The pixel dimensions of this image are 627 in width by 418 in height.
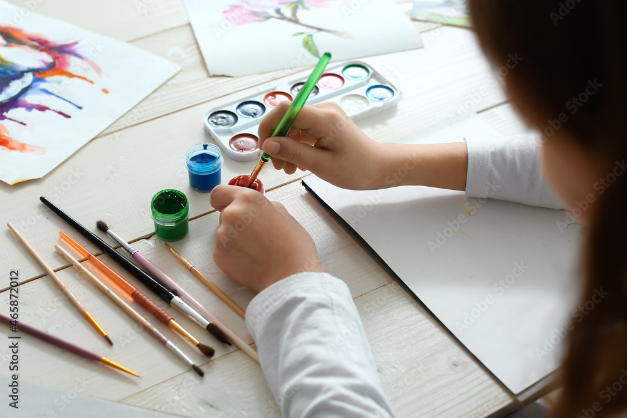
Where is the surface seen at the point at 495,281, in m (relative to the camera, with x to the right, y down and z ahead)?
(0.24, 0.10, 0.70)

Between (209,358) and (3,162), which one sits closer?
(209,358)

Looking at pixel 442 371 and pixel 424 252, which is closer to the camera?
pixel 442 371

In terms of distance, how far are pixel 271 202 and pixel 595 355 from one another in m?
0.43

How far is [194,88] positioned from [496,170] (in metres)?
0.57

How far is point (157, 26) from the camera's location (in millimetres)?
1154

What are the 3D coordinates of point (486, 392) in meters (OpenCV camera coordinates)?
(0.19, 0.21, 0.59)

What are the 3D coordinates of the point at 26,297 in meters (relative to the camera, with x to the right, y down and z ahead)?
(-0.36, 0.11, 0.66)

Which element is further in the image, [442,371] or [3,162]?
[3,162]

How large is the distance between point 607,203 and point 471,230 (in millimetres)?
295

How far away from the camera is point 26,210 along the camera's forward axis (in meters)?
0.77

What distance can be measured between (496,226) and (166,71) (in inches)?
26.9

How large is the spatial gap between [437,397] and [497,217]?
0.32m

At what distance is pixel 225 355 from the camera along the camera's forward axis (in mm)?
615

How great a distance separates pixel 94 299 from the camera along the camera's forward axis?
0.66 meters

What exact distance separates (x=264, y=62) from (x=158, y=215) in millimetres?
482

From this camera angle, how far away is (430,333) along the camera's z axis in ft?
2.11

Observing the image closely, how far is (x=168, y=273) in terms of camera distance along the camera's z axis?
697 millimetres

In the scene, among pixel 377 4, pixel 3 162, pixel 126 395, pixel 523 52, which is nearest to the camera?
pixel 523 52

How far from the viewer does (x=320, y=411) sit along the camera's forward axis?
0.55 metres

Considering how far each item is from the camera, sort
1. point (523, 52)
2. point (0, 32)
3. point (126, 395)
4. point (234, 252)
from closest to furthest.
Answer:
point (523, 52), point (126, 395), point (234, 252), point (0, 32)

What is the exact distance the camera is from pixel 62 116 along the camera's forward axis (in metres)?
0.91

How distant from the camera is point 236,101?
0.96 metres
